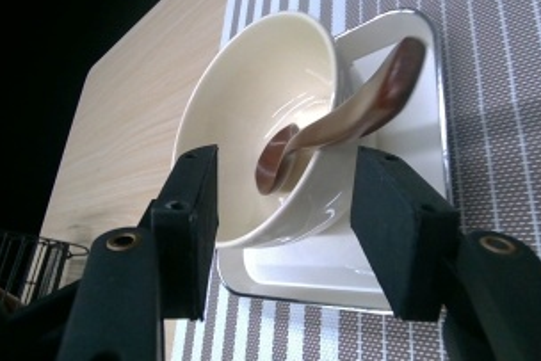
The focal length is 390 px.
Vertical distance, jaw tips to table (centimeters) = 10.2
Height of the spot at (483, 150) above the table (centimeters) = 0.0
